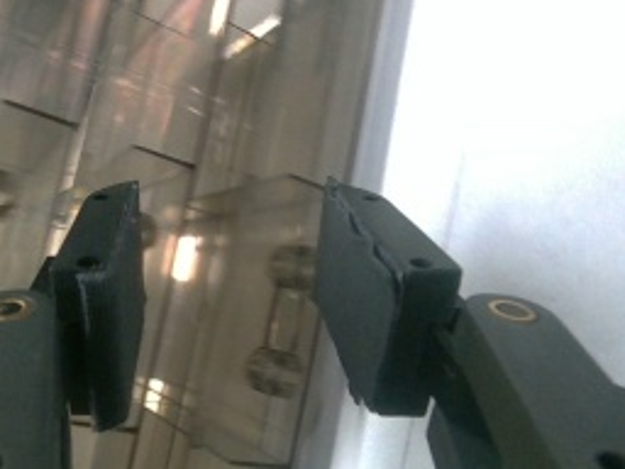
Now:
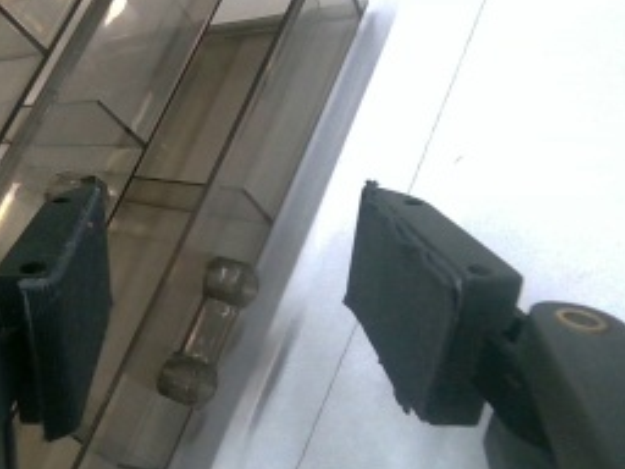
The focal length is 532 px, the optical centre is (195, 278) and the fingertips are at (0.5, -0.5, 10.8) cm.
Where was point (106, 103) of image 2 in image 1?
[143, 145]
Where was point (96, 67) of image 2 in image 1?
[125, 121]
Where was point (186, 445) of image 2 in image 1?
[309, 437]
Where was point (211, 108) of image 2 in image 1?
[263, 107]
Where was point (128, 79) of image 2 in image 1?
[159, 120]
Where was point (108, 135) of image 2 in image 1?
[154, 171]
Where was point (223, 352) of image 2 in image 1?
[302, 339]
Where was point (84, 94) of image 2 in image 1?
[122, 145]
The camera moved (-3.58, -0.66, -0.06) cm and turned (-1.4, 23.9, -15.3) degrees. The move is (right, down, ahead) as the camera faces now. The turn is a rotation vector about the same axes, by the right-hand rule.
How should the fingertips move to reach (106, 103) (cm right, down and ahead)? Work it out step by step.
Same point in image 1: (143, 145)
Lens distortion: small
Corrected for the turn = (143, 145) rotated by (1.4, -23.9, 15.3) degrees = (-57, 71)
Shift in x = -57 − 106 = -163 px
Pixels from centre = -57 − 195 = -252 px
Depth = (focal length × move right − pixels from centre × move ahead) / shift = (532 × (-3.58) − (-252) × (-0.06)) / (-163) = (-1904.56 − 15.12) / (-163) = -1919.68 / (-163) = 11.8 cm
Right of the camera = (x − centre x) × depth / focal length = (106 − 195) × 11.8 / 532 = -2.0 cm
Down from the camera = (y − centre y) × depth / focal length = (103 − 278) × 11.8 / 532 = -3.9 cm
Offset = (right, down, depth) − fingertips = (-2.0, -3.9, 11.8) − (0.5, -0.5, 10.8) = (-2.5, -3.4, 1.0) cm
Is that point where the fingertips would close? no
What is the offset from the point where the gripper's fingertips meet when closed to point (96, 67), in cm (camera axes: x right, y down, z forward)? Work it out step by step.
Same point in image 1: (125, 121)
Lens distortion: small
Corrected for the turn = (125, 121) rotated by (1.4, -23.9, 15.3) degrees = (-71, 36)
Shift in x = -71 − 96 = -167 px
Pixels from centre = -71 − 195 = -266 px
Depth = (focal length × move right − pixels from centre × move ahead) / shift = (532 × (-3.58) − (-266) × (-0.06)) / (-167) = (-1904.56 − 15.96) / (-167) = -1920.52 / (-167) = 11.5 cm
Right of the camera = (x − centre x) × depth / focal length = (96 − 195) × 11.5 / 532 = -2.1 cm
Down from the camera = (y − centre y) × depth / focal length = (67 − 278) × 11.5 / 532 = -4.6 cm
Offset = (right, down, depth) − fingertips = (-2.1, -4.6, 11.5) − (0.5, -0.5, 10.8) = (-2.6, -4.1, 0.7) cm
Is that point where the fingertips would close? no
